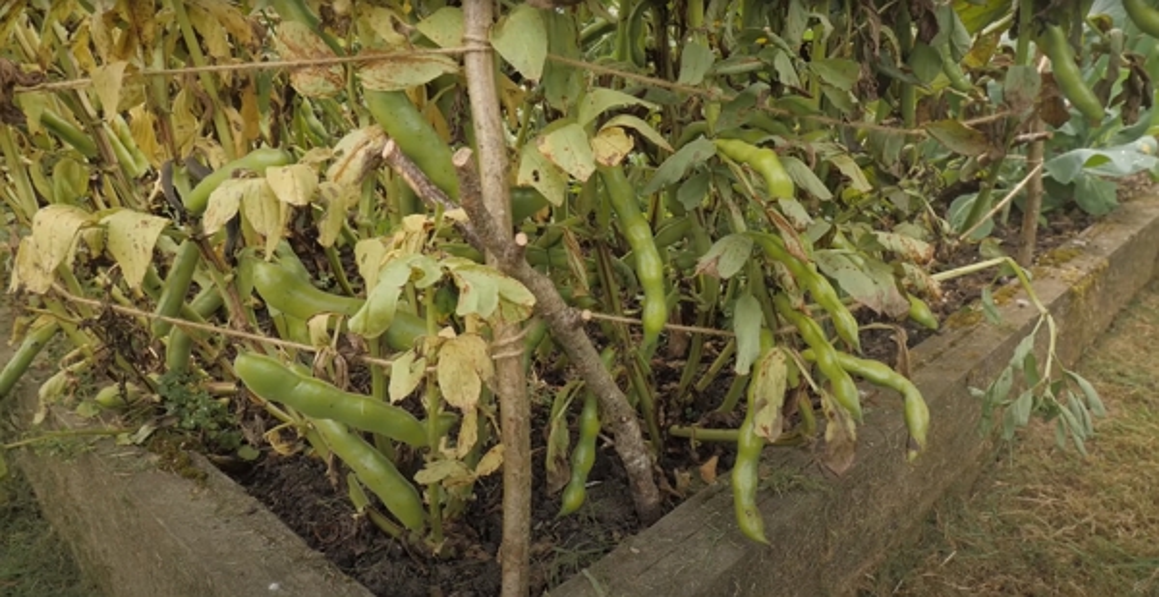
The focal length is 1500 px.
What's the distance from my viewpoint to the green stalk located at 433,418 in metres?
approx. 1.22 m
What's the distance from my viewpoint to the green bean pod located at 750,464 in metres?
approx. 1.28 m
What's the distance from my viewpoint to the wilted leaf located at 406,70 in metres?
approx. 1.05 m
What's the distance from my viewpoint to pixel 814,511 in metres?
approx. 1.40 m
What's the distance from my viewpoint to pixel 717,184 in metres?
approx. 1.21 m
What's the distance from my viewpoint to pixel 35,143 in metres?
approx. 1.51 m
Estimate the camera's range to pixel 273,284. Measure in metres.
approx. 1.21 m
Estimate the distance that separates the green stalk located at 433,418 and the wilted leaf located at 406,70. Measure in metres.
approx. 0.31 m
